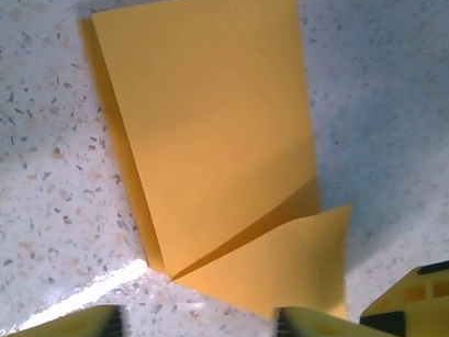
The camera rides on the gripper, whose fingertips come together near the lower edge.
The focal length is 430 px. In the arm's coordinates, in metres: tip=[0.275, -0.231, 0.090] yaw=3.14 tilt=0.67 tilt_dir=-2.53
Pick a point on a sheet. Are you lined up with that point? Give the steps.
Sheet: pixel (210, 116)
Spot straight below the gripper: (84, 242)
Gap right in the image ≈ 0.055 m
Gap up in the image ≈ 0.047 m
Image right, in the arm's axes = (cos(yaw), sin(yaw)) = (cos(3.14), sin(3.14)) = (-1.000, 0.002)
Image up, in the arm's axes = (-sin(yaw), cos(yaw)) = (-0.002, -1.000)
Move = gap right · image right + gap up · image up = 0.055 · (-1.000, 0.002) + 0.047 · (-0.002, -1.000) = (-0.055, -0.047) m
New position = tip + move = (0.275, -0.231) + (-0.055, -0.047) = (0.220, -0.278) m
Length of the move = √((-0.055)² + (-0.047)²) = 0.072 m
Lined up (within 0.02 m)? 0.072 ≥ 0.02, so no
